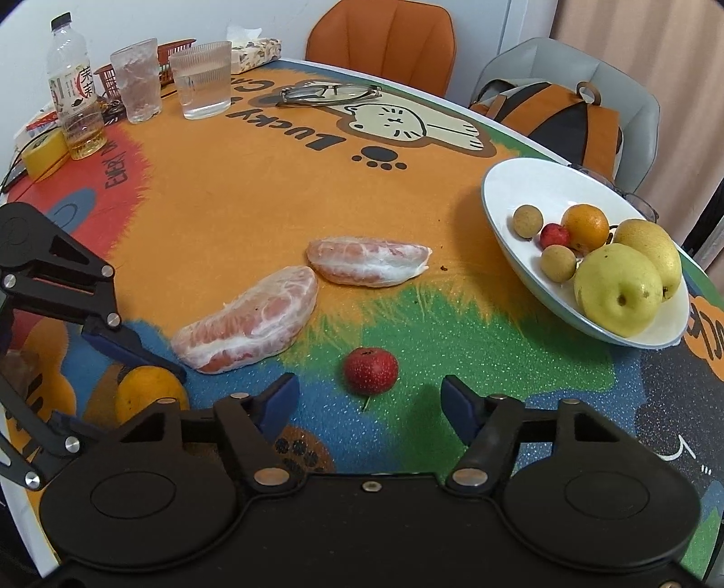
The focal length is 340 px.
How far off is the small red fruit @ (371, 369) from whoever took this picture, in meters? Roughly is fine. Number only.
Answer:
0.15
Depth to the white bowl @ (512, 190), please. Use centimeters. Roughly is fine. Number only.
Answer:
25
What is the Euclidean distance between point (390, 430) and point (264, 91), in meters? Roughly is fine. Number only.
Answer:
0.50
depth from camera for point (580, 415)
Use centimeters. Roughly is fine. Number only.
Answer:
7
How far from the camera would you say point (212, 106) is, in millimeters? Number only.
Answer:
359
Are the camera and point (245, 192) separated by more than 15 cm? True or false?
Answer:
True
